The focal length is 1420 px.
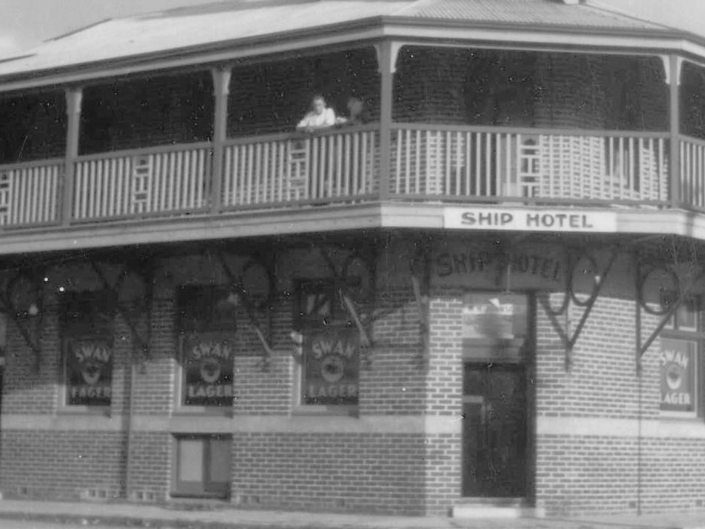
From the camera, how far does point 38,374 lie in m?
20.7

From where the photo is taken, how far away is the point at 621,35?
648 inches

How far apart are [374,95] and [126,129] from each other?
4263mm

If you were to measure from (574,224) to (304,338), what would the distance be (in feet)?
13.5

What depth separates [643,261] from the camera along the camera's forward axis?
59.2ft

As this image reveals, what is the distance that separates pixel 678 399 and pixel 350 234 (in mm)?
5090

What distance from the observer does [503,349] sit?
1757 cm

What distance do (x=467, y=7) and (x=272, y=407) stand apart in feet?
18.7

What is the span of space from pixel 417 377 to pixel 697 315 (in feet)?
14.3

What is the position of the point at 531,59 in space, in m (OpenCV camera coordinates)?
(2.28, -2.61, 18.00)

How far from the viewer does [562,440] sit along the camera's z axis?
17315 millimetres

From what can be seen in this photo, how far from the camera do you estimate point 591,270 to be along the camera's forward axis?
17532 mm

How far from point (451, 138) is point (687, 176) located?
2920 mm

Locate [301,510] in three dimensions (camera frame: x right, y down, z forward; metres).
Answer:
(-0.63, 3.07, 17.92)

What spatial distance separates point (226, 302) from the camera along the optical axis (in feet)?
62.8

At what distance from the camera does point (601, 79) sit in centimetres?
1839

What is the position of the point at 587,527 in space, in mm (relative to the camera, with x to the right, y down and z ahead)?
(2603, 2910, 15758)

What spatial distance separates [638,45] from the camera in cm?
1647
